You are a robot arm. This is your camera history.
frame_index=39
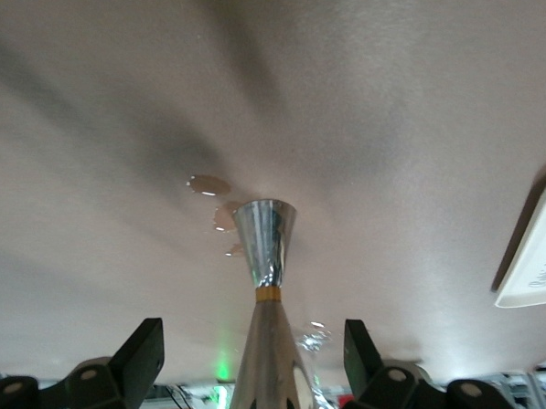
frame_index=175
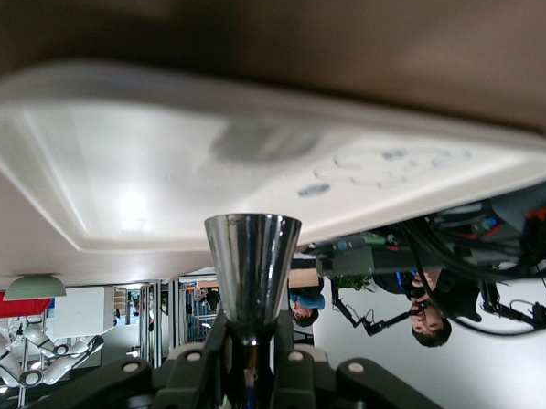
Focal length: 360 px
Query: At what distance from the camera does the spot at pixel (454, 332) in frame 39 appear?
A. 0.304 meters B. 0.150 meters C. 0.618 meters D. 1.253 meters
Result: C.
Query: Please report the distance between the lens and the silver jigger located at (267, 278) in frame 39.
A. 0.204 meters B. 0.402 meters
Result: A.
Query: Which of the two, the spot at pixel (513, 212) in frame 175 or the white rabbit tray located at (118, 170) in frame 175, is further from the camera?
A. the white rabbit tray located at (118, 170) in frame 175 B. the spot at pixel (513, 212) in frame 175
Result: B.
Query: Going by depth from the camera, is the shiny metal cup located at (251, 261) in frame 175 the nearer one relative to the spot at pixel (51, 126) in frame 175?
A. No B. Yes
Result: A.
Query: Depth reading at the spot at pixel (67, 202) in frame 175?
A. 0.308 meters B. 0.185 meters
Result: B.
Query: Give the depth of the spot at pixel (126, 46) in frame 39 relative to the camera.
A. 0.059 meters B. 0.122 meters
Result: B.
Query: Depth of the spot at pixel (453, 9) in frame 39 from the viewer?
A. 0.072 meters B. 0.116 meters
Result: B.
